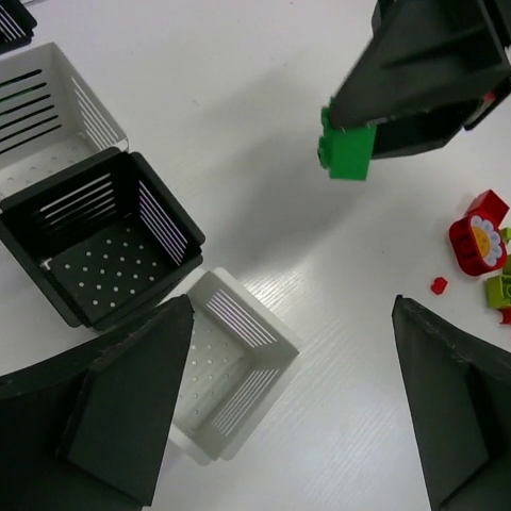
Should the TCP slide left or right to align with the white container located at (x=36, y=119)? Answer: Left.
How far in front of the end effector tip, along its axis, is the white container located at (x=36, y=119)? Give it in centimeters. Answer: 18.4 centimeters.
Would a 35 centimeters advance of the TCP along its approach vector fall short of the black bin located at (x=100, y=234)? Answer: No.
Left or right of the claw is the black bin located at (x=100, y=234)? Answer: Left.
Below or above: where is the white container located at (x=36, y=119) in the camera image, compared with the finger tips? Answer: Above.
